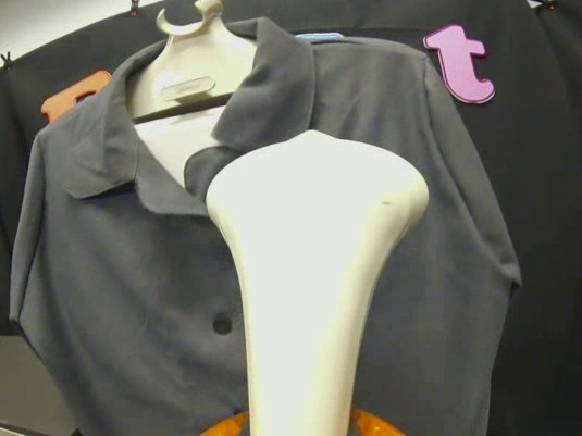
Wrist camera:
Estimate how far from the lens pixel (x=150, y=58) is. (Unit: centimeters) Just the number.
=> 30.4
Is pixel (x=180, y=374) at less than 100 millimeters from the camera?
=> no
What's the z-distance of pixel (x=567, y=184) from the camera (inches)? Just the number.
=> 31.8
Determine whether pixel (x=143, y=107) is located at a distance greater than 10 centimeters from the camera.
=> yes
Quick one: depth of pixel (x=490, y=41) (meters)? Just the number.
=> 0.820
